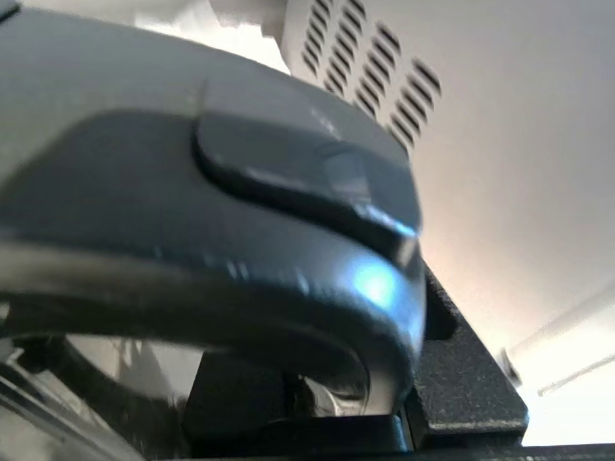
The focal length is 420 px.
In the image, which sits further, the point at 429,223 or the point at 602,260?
the point at 429,223

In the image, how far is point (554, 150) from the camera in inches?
7.28

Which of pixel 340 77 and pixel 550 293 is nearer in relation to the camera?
pixel 550 293

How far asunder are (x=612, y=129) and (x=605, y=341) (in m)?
0.09

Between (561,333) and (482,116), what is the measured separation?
0.11 meters

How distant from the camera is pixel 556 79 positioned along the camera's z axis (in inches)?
6.99

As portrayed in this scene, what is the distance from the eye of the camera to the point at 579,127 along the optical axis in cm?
17.3

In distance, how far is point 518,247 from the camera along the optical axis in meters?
0.21

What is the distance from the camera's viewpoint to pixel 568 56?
17.1 cm

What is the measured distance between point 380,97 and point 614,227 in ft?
0.52

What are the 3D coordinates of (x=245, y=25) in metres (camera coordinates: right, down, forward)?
(-0.054, -0.176, 0.358)

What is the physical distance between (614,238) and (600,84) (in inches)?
2.40

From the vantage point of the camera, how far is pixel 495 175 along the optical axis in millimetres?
216

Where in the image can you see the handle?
(197, 256)

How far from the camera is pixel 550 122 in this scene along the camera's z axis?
0.18 metres

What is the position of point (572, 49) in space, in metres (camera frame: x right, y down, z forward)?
(0.104, -0.071, 0.169)

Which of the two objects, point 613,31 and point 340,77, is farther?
point 340,77

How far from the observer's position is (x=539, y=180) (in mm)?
196
